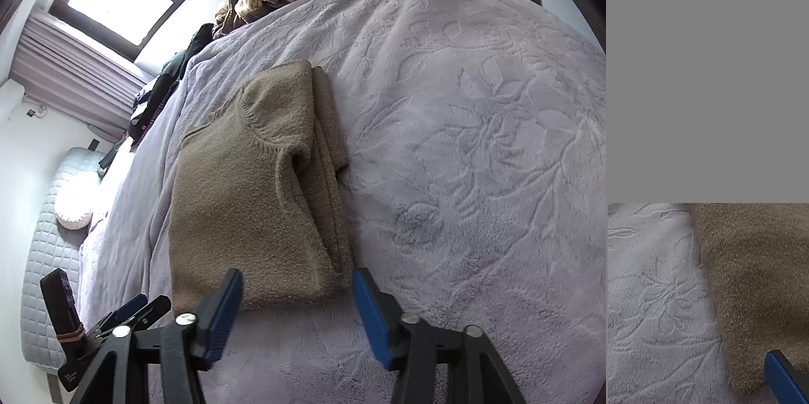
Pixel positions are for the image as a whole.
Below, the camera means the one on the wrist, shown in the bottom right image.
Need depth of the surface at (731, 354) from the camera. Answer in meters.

approx. 0.136 meters

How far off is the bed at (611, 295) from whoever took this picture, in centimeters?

approx. 14.2 centimeters

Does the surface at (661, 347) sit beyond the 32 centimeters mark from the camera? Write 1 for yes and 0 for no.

0

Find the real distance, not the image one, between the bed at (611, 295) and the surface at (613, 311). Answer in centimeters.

approx. 1.2 centimeters

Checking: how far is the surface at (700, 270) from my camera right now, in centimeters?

approx. 17.0 centimeters

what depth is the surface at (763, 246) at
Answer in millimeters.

approx. 152 millimeters

